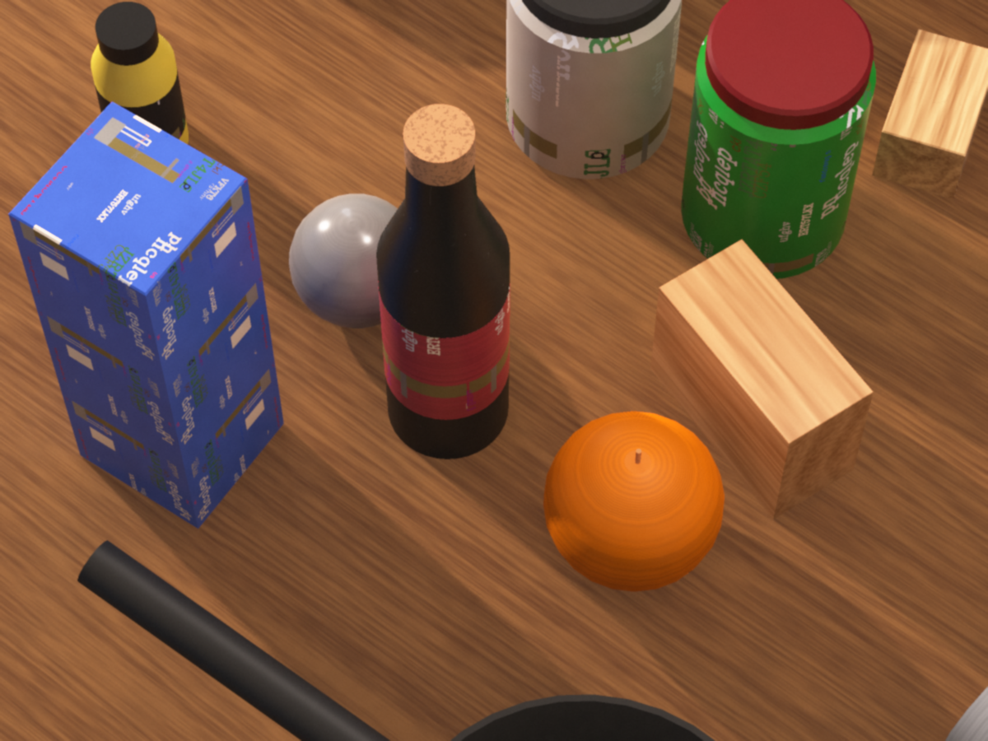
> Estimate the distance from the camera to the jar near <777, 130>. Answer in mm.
About 1182 millimeters.
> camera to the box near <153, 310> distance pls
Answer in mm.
About 1051 millimeters.
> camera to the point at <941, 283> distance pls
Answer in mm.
About 1291 millimeters.
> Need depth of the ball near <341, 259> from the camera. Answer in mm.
About 1225 millimeters.
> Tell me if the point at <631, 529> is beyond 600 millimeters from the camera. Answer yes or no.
Yes.
